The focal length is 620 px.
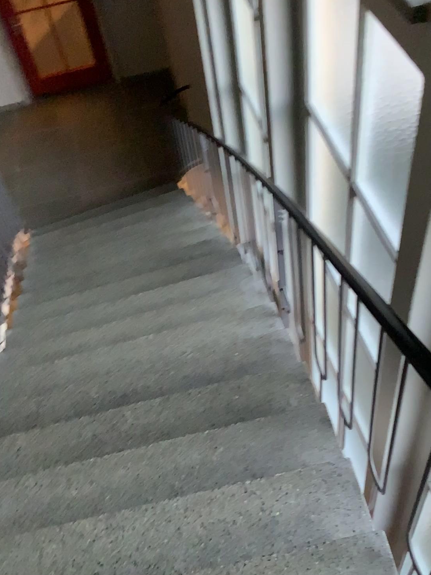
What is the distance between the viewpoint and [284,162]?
11.8 ft

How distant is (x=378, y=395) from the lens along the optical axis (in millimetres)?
1808

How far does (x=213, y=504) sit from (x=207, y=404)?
652 mm

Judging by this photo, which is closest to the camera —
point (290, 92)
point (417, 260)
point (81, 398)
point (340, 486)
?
point (417, 260)

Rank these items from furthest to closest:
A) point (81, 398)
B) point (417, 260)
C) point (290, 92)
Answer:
point (290, 92)
point (81, 398)
point (417, 260)

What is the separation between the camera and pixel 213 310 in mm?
3605

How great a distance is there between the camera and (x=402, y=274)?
1.81 m

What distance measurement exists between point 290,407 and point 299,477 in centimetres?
46

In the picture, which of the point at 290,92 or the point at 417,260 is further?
the point at 290,92

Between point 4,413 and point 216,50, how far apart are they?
3131mm

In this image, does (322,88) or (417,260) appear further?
(322,88)

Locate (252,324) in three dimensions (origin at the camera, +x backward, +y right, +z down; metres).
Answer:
(-3.33, 0.20, 0.20)

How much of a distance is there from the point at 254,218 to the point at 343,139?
112cm

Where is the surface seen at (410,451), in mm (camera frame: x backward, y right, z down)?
(-2497, 792, 664)

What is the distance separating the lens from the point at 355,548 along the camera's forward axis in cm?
181

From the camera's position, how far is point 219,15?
15.0 ft

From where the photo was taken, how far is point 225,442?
245cm

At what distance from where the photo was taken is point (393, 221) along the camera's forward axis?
2.50 metres

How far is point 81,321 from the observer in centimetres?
385

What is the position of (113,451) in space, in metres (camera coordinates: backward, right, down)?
(-2.57, -0.42, 0.67)

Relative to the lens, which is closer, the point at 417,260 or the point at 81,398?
the point at 417,260

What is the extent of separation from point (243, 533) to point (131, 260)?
299cm

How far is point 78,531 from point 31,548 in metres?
0.16
